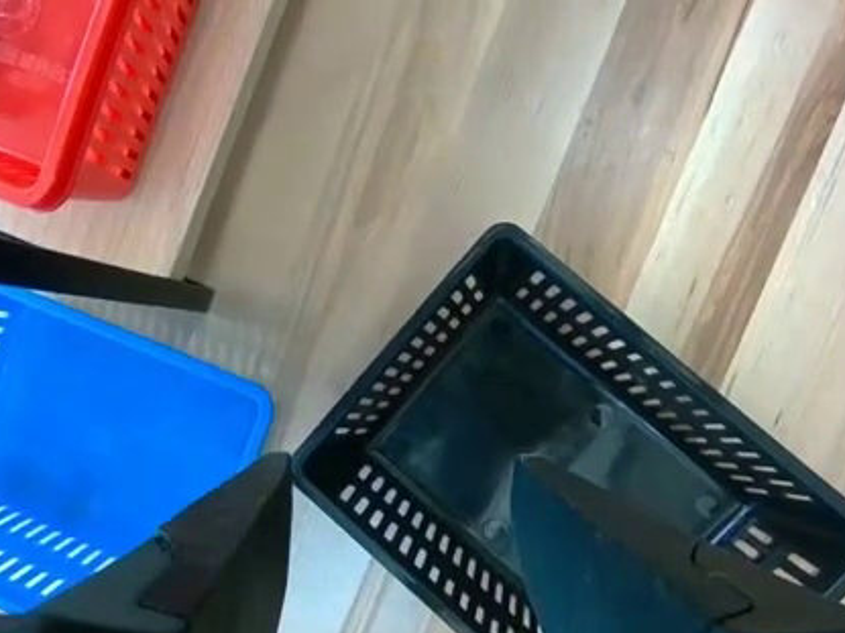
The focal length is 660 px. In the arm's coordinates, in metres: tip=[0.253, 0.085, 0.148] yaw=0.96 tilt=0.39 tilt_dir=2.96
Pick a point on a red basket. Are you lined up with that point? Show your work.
Red basket: at (5, 90)
Where the gripper would land: (450, 420)
Error right in the image ≈ -0.162 m
Error up in the image ≈ 0.126 m
Image right, in the arm's axes = (cos(yaw), sin(yaw)) = (cos(0.96), sin(0.96)) = (0.574, 0.819)
Image up, in the arm's axes = (-sin(yaw), cos(yaw)) = (-0.819, 0.574)
Move = error right × image right + error up × image up = -0.162 × (0.574, 0.819) + 0.126 × (-0.819, 0.574) = (-0.196, -0.060) m
Target = tip + move = (0.253, 0.085) + (-0.196, -0.060) = (0.057, 0.025) m
Distance to move = √((-0.196)² + (-0.060)²) = 0.205 m
Lined up (within 0.02 m)? 0.205 ≥ 0.02, so no
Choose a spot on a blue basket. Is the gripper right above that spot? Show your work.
Blue basket: at (49, 430)
Where the gripper would land: (450, 420)
Error right in the image ≈ -0.180 m
Error up in the image ≈ -0.006 m
Image right, in the arm's axes = (cos(yaw), sin(yaw)) = (cos(0.96), sin(0.96)) = (0.574, 0.819)
Image up, in the arm's axes = (-sin(yaw), cos(yaw)) = (-0.819, 0.574)
Move = error right × image right + error up × image up = -0.180 × (0.574, 0.819) + (-0.006) × (-0.819, 0.574) = (-0.098, -0.151) m
Target = tip + move = (0.253, 0.085) + (-0.098, -0.151) = (0.155, -0.066) m
Distance to move = √((-0.098)² + (-0.151)²) = 0.180 m
Lined up (within 0.02 m)? 0.180 ≥ 0.02, so no
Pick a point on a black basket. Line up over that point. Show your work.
Black basket: at (520, 369)
Where the gripper would land: (450, 420)
Error right in the image ≈ 0.028 m
Error up in the image ≈ 0.021 m
Image right, in the arm's axes = (cos(yaw), sin(yaw)) = (cos(0.96), sin(0.96)) = (0.574, 0.819)
Image up, in the arm's axes = (-sin(yaw), cos(yaw)) = (-0.819, 0.574)
Move = error right × image right + error up × image up = 0.028 × (0.574, 0.819) + 0.021 × (-0.819, 0.574) = (-0.001, 0.035) m
Target = tip + move = (0.253, 0.085) + (-0.001, 0.035) = (0.252, 0.120) m
Distance to move = √((-0.001)² + 0.035²) = 0.035 m
Lined up before the move (within 0.02 m)? 0.035 ≥ 0.02, so no
